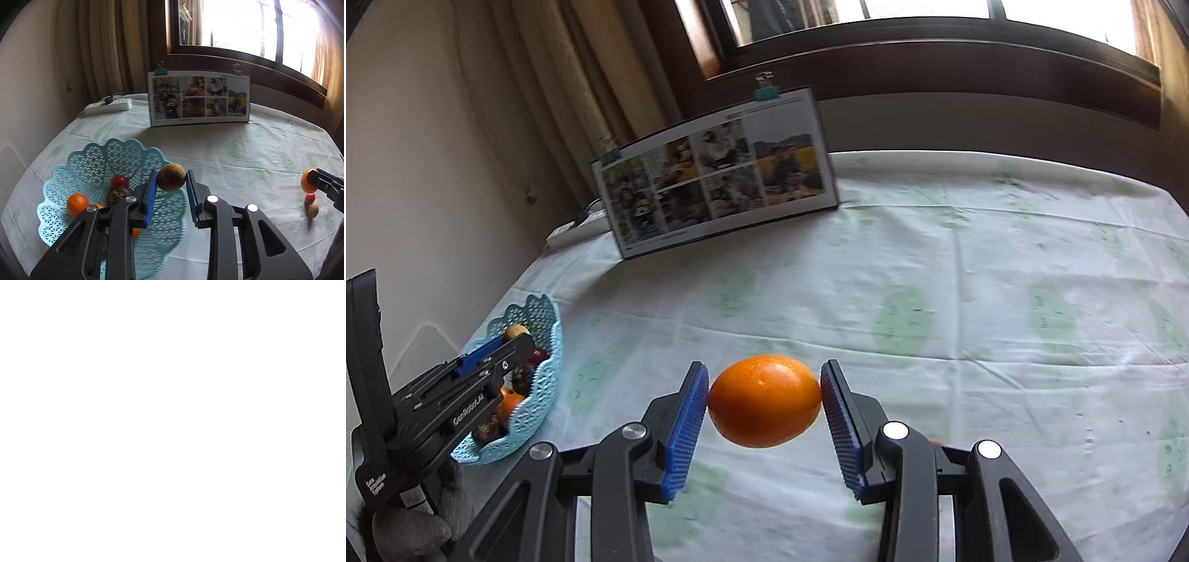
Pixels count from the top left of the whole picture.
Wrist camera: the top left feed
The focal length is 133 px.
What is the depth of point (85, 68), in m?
0.57
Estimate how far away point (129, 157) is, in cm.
20.8
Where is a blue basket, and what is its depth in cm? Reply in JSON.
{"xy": [90, 159], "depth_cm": 20.1}
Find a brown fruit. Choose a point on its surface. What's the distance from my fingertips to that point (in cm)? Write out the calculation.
Where the fingertips would meet: pixel (170, 175), depth: about 13.1 cm
Brown fruit: pixel (171, 176), depth: about 11.2 cm
Ahead = object depth - fingertip depth = 11.2 - 13.1 = -1.9 cm
Right of the fingertips: about 0.1 cm
Down from the fingertips: about -0.4 cm
Total distance = sqrt(ahead^2 + right^2 + down^2) = sqrt((-1.9)^2 + 0.1^2 + (-0.4)^2) = 1.9 cm
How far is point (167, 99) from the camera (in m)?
0.32
